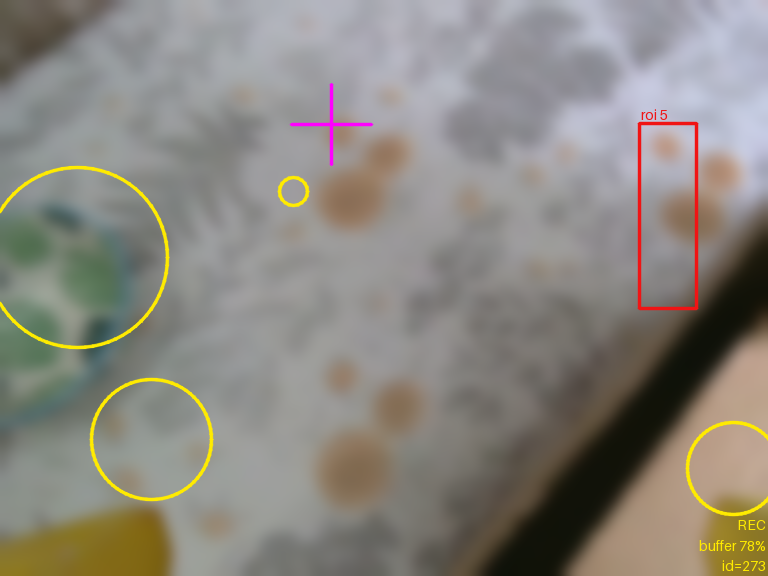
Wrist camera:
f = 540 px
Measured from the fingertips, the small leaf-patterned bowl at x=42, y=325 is 0.33 metres away.
